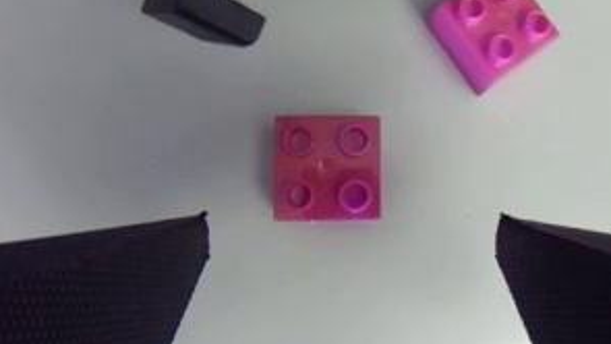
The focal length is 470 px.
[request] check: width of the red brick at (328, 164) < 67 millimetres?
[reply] Yes.
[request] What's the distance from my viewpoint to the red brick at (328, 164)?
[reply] 137 millimetres.
